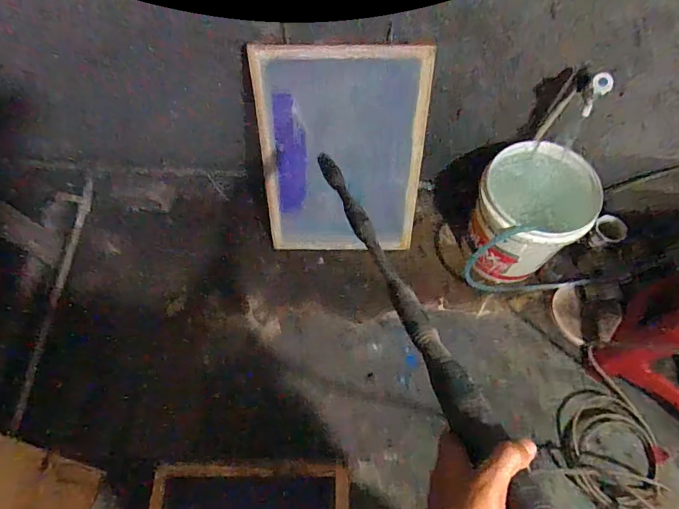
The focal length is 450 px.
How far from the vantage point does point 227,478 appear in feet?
3.666

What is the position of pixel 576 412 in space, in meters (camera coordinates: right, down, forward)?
(0.649, 0.434, 1.228)

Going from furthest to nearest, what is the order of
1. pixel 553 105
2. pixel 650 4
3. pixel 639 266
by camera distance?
pixel 639 266
pixel 553 105
pixel 650 4

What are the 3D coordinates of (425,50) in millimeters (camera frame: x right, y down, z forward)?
(212, -500, 1100)

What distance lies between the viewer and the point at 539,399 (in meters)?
1.269

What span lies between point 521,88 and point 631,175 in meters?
0.506

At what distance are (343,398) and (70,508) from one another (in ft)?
2.267

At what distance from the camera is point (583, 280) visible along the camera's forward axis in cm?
144.4

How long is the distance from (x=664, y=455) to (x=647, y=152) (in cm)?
87.7

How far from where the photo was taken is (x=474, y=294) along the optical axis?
1461 millimetres

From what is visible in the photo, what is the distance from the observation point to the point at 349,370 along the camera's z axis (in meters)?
1.372

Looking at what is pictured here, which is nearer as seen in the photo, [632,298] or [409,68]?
[409,68]

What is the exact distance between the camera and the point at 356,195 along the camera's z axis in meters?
1.354

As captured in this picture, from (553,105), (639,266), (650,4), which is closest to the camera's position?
(650,4)

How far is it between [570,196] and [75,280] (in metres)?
1.427

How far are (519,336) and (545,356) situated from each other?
93 mm

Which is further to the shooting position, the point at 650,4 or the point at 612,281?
the point at 612,281

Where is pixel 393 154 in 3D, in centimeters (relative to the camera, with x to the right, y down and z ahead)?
(15.5, -28.6, 127.6)

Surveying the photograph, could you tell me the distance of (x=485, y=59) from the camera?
126.3cm

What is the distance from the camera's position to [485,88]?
51.31 inches

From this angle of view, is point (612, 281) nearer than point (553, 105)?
No

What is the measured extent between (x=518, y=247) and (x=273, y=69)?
811 millimetres

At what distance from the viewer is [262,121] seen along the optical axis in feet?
4.085
